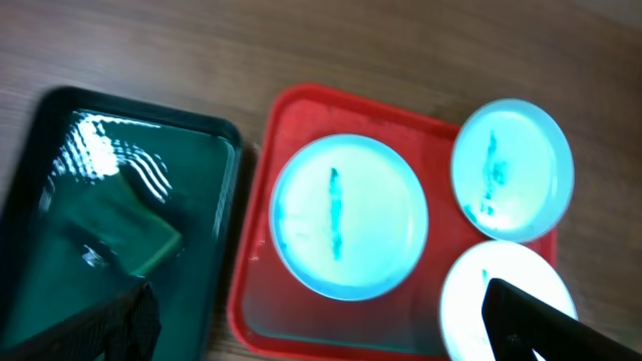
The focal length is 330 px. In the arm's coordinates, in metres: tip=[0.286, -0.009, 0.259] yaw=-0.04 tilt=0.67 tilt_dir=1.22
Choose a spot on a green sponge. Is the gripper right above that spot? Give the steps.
Green sponge: at (138, 237)
Spot straight below the gripper: (260, 255)
Error right in the picture ~ -0.122 m
Error up in the picture ~ 0.017 m
Picture right, in the arm's axes = (cos(yaw), sin(yaw)) = (cos(-0.04), sin(-0.04)) = (0.999, -0.040)
Picture up, in the arm's axes = (-sin(yaw), cos(yaw)) = (0.040, 0.999)
Move = error right * picture right + error up * picture up = -0.122 * (0.999, -0.040) + 0.017 * (0.040, 0.999) = (-0.121, 0.022) m
New position = tip + move = (0.286, -0.009) + (-0.121, 0.022) = (0.165, 0.013) m
Length of the move = sqrt((-0.121)**2 + 0.022**2) = 0.123 m
Lined up (within 0.02 m)? 0.123 >= 0.02, so no
